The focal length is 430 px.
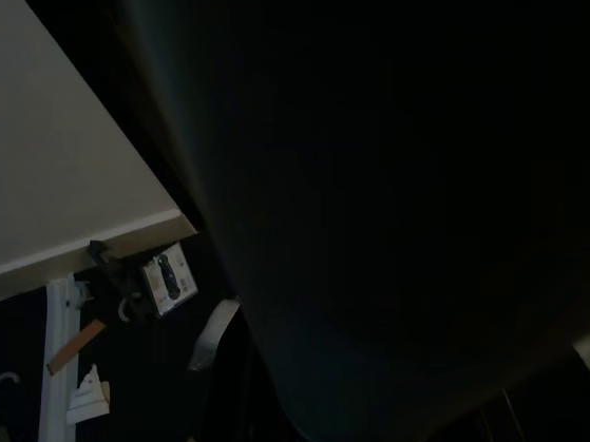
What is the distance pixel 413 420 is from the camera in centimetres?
6.2

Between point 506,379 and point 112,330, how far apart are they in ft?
2.832

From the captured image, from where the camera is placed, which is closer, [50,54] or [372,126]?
[372,126]

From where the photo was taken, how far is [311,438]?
0.236 ft

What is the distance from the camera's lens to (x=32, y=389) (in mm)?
790

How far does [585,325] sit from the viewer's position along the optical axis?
6.1 cm

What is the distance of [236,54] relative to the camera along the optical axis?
39 millimetres

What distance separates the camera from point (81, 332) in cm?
82.3

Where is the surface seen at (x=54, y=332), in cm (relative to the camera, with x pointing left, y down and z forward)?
(46.0, 21.4, 83.6)

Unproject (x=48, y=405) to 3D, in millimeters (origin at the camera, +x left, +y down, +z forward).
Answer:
(434, 325, 770)

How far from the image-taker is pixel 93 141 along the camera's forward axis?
66.9cm

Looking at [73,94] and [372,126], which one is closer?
[372,126]

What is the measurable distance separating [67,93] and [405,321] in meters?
0.663

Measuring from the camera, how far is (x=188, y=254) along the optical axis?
865 mm

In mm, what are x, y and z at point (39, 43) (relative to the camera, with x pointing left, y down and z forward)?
(316, -220, 531)

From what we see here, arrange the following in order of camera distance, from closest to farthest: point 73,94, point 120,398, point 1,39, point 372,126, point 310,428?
point 372,126 < point 310,428 < point 1,39 < point 73,94 < point 120,398

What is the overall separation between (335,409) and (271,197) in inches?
1.40

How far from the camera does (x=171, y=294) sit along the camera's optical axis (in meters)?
0.824

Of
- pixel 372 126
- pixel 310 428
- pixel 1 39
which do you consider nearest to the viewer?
pixel 372 126

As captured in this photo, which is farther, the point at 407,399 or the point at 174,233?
the point at 174,233

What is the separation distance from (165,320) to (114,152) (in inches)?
12.61

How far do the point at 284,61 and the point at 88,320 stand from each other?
35.92 inches
